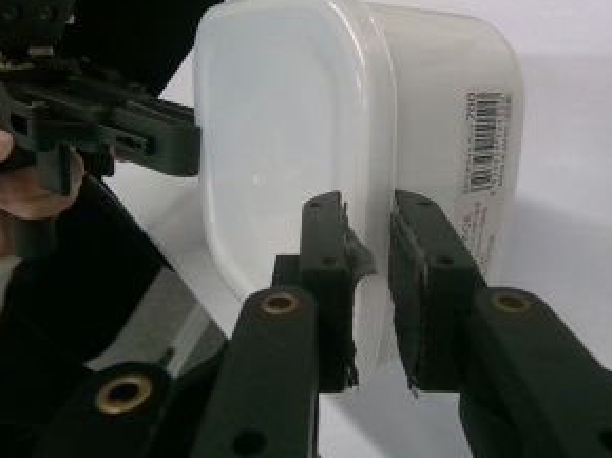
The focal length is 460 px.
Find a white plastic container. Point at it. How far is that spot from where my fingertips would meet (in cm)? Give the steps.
Where the fingertips would meet: at (362, 231), depth: about 11.2 cm
White plastic container: at (347, 83), depth: about 11.0 cm
Forward = object depth - fingertip depth = 11.0 - 11.2 = -0.2 cm
Right of the fingertips: about -0.4 cm
Down from the fingertips: about -3.6 cm
Straight-line distance = sqrt(forward^2 + right^2 + down^2) = sqrt((-0.2)^2 + (-0.4)^2 + (-3.6)^2) = 3.6 cm
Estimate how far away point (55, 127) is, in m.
0.196
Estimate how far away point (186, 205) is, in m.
0.375
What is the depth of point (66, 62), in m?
0.235
